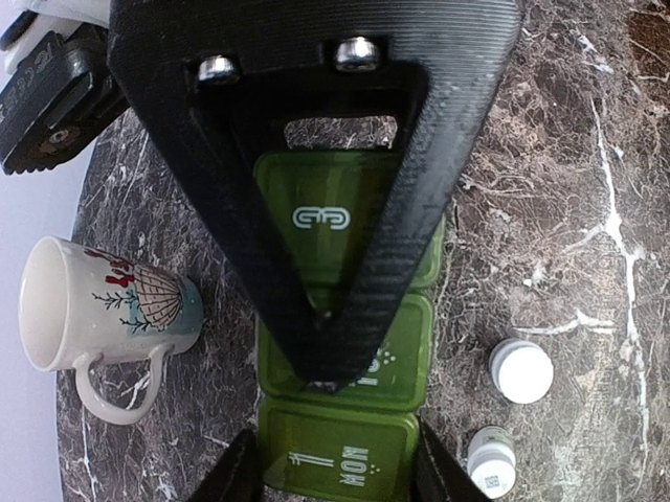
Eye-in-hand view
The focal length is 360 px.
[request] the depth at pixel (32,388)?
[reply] 37.0 cm
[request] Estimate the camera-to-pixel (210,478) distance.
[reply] 6.6 cm
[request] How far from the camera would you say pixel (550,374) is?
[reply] 14.6 cm
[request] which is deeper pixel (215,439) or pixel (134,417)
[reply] Pixel (215,439)
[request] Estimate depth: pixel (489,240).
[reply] 22.3 cm
